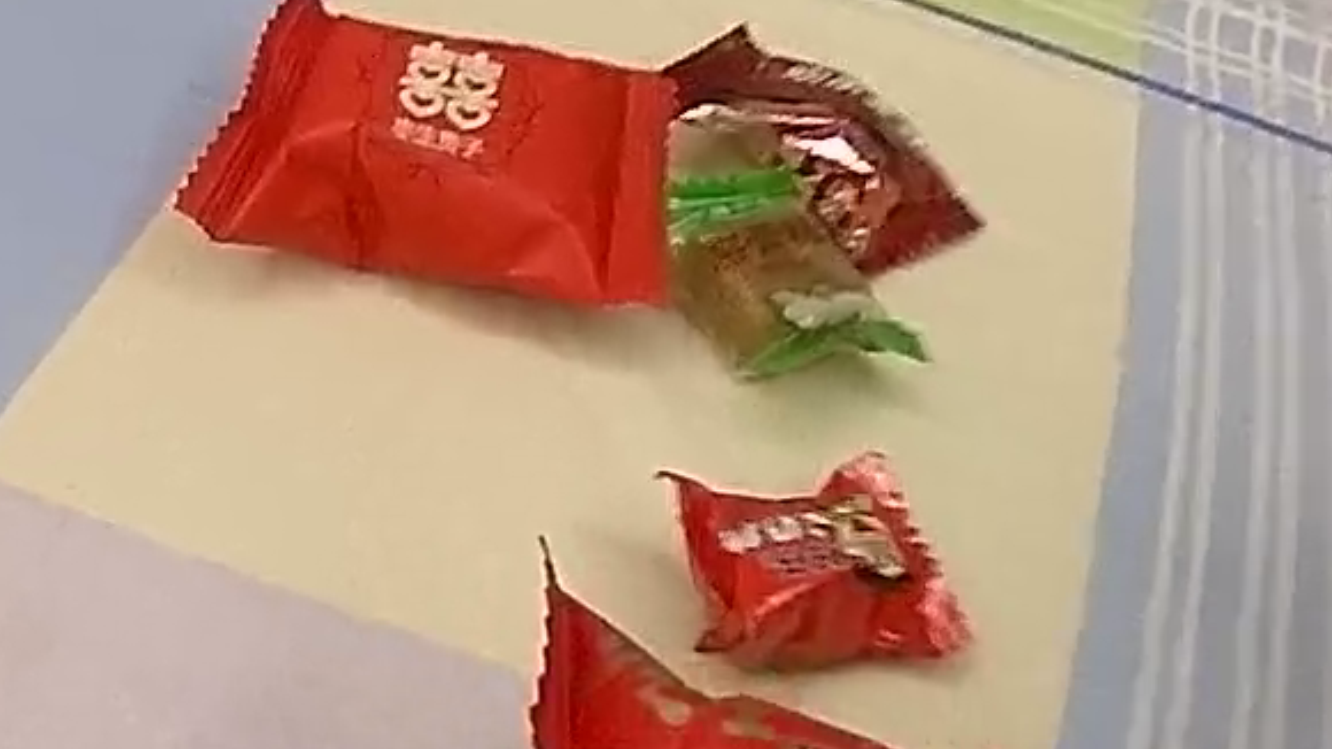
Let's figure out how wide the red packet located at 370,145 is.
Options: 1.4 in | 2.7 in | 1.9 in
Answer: 1.4 in
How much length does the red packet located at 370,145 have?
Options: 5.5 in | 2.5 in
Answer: 2.5 in
